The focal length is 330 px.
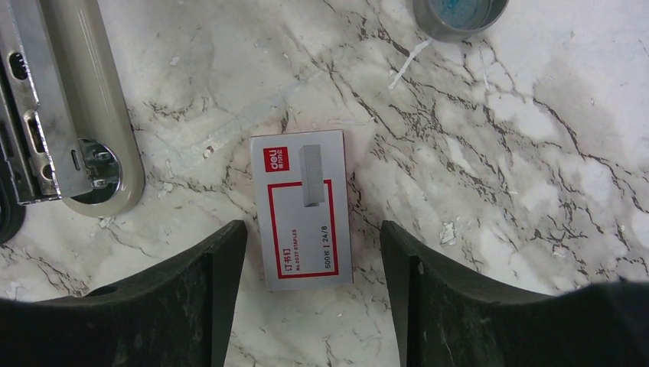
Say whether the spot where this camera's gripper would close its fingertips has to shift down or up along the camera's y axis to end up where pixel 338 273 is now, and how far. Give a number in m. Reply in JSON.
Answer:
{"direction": "down", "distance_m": 0.020}

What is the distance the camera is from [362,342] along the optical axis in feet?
0.545

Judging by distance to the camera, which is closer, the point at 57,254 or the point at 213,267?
the point at 213,267

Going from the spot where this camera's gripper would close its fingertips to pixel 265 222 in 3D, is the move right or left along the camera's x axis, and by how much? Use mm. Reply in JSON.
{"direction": "left", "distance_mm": 21}

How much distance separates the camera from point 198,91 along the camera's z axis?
5.59 inches

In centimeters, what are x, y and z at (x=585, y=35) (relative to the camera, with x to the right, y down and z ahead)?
(11.0, -6.4, 13.9)

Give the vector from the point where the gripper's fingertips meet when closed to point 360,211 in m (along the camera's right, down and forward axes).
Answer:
(0.021, -0.007, 0.004)

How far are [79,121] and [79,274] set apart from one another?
0.247 feet

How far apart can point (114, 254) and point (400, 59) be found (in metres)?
0.158

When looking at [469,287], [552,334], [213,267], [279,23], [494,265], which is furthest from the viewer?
[494,265]

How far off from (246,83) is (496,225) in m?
0.130

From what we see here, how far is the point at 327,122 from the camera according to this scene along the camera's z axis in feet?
0.476

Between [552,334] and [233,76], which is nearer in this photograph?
[552,334]

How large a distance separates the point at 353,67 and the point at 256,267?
101 mm

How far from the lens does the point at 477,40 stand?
13.9cm

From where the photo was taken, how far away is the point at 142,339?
65 mm

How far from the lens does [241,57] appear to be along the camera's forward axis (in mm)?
139

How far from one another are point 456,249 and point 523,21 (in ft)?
0.339

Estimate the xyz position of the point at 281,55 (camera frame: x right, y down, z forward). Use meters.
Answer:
(-0.019, -0.055, 0.139)

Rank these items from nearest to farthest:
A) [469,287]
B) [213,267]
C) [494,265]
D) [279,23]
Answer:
[469,287]
[213,267]
[279,23]
[494,265]

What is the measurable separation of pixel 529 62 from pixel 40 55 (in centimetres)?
19.0

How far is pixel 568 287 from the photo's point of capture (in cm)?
16.1

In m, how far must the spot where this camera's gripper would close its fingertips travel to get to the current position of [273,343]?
0.066

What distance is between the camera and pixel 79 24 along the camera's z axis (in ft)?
0.427

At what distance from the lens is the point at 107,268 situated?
0.157 metres

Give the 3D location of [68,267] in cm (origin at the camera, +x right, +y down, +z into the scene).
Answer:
(-12.3, 4.0, 15.7)

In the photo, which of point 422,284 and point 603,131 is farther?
point 603,131
